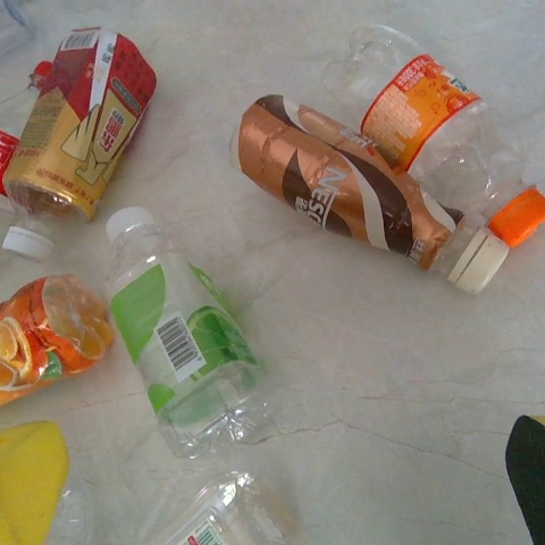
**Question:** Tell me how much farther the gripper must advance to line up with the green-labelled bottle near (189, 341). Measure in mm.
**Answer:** That'd be 120mm.

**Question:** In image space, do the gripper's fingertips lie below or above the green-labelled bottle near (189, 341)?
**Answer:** The gripper's fingertips appear below the green-labelled bottle near (189, 341) in the 2D image.

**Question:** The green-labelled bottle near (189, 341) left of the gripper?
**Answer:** Yes

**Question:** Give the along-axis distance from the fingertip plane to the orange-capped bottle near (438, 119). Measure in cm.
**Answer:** Roughly 17.9cm.

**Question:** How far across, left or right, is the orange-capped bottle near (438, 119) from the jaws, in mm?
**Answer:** 82mm to the right.

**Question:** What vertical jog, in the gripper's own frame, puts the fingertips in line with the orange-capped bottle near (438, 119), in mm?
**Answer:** It's 42mm up.

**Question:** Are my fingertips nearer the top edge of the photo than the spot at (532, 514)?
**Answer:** Yes.

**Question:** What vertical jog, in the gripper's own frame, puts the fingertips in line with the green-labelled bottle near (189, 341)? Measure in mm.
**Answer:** Move the gripper 58mm down.

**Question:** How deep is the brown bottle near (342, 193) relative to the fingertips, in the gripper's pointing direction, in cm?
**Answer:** Estimated 16.3cm.

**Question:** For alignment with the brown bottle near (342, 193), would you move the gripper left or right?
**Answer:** From what I can see, right.

